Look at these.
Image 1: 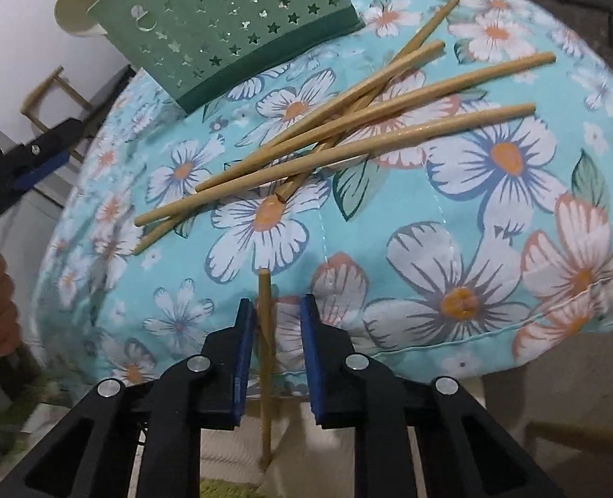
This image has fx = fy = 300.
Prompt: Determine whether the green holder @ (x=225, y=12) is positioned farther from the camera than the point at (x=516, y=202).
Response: Yes.

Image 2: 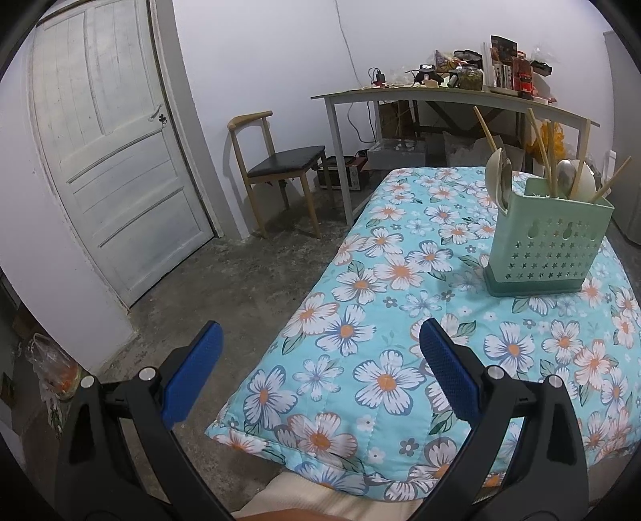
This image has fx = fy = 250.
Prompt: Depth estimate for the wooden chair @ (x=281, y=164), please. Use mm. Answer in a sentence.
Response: Measured from the camera, the wooden chair @ (x=281, y=164) is 1197 mm away.

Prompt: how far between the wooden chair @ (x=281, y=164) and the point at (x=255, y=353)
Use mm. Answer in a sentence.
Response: As the crow flies, the wooden chair @ (x=281, y=164) to the point at (x=255, y=353) is 904 mm.

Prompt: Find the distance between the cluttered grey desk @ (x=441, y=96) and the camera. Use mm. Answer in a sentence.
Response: The photo places the cluttered grey desk @ (x=441, y=96) at a depth of 689 mm.

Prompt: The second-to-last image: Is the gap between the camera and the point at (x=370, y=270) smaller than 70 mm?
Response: No.

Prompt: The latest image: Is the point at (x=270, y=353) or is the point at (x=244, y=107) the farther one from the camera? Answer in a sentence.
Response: Of the point at (x=270, y=353) and the point at (x=244, y=107), the one with the larger depth is the point at (x=244, y=107).

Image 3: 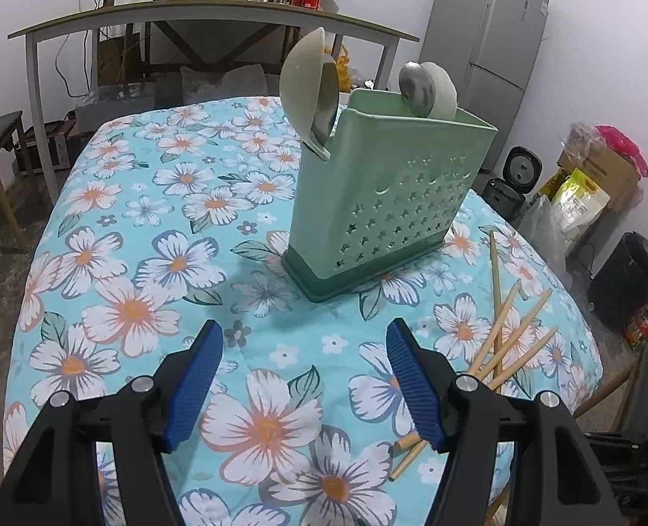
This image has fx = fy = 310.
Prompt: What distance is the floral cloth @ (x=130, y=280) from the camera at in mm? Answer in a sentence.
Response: The depth at the floral cloth @ (x=130, y=280) is 191 mm.

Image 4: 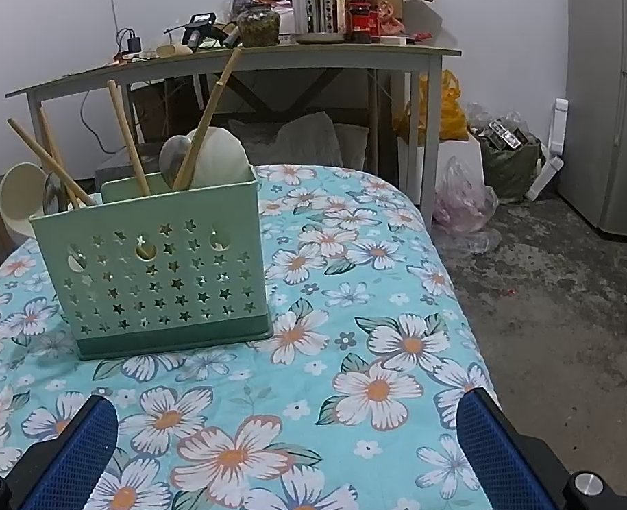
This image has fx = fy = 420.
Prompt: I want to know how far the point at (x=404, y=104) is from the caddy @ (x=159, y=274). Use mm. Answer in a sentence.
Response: A string stretched from the point at (x=404, y=104) to the caddy @ (x=159, y=274) would measure 1763 mm.

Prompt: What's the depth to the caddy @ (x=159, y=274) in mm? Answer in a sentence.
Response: The photo places the caddy @ (x=159, y=274) at a depth of 321 mm.

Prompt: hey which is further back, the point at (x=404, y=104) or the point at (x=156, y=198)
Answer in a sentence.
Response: Checking the point at (x=404, y=104) against the point at (x=156, y=198), the farther from the camera turns out to be the point at (x=404, y=104).

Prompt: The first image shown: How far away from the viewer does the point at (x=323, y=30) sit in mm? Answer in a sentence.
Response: By my estimate, the point at (x=323, y=30) is 198 mm from the camera.

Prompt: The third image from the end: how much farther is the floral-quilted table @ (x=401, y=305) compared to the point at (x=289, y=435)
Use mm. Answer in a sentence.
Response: The floral-quilted table @ (x=401, y=305) sits deeper in the scene than the point at (x=289, y=435), by 86 mm.

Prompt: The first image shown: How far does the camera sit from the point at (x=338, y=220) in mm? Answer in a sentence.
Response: The point at (x=338, y=220) sits 125 mm from the camera.

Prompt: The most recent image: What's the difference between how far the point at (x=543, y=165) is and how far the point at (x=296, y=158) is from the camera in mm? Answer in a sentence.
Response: Depth-wise, the point at (x=543, y=165) exceeds the point at (x=296, y=158) by 419 mm.

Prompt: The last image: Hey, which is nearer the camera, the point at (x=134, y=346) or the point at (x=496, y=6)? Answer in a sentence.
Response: Between the point at (x=134, y=346) and the point at (x=496, y=6), the one more in the foreground is the point at (x=134, y=346).

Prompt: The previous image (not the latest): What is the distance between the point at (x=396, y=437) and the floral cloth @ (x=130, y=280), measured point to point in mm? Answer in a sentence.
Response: The vector from the point at (x=396, y=437) to the floral cloth @ (x=130, y=280) has a length of 209 mm.

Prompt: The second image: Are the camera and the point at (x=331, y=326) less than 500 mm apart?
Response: Yes.

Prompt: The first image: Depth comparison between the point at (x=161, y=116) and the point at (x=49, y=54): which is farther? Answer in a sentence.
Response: Of the point at (x=161, y=116) and the point at (x=49, y=54), the one sitting further away is the point at (x=49, y=54).

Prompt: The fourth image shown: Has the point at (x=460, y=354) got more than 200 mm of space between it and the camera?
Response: Yes.

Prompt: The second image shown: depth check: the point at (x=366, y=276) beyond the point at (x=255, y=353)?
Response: No.

